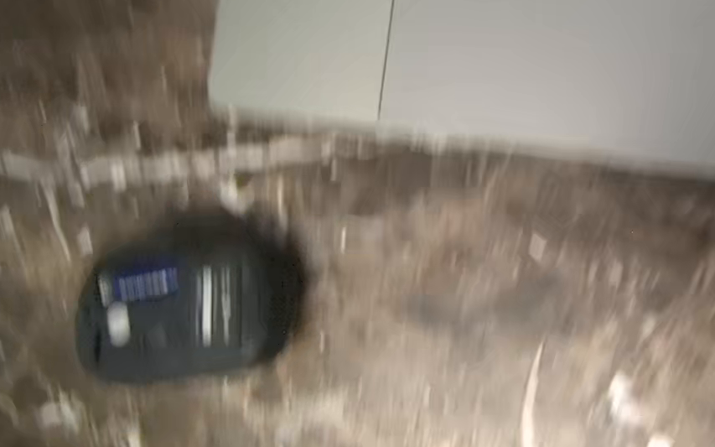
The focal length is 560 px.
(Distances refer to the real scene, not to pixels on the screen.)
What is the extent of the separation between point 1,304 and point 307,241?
18.8 cm

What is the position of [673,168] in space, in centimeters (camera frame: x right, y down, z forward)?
(11.4, -1.8, 18.3)

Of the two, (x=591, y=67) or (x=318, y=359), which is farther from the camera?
(x=318, y=359)

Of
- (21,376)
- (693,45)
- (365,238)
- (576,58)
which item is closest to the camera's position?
(693,45)

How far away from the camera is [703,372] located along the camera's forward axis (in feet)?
0.59

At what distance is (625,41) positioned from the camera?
0.19m

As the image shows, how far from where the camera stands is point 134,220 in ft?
1.04

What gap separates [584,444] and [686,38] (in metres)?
0.15

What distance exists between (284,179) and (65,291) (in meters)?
0.14

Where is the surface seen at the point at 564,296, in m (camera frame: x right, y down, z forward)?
(0.079, 0.027, 0.206)

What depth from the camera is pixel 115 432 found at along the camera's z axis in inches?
12.82

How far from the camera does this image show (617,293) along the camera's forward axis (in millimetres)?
195

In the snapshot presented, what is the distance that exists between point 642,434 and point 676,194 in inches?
3.30

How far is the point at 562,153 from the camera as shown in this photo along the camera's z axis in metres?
0.20

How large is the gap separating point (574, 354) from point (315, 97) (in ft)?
0.49

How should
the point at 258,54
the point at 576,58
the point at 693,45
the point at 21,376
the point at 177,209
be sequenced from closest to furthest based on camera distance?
the point at 693,45
the point at 576,58
the point at 258,54
the point at 177,209
the point at 21,376

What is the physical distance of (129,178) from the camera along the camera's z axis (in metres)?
0.32

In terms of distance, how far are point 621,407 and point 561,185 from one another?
8.1cm

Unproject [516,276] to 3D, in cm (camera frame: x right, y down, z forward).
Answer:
(6.3, 2.0, 21.6)

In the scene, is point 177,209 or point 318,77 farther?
point 177,209

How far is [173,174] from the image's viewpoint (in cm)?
30.5

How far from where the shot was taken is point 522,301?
0.21 metres
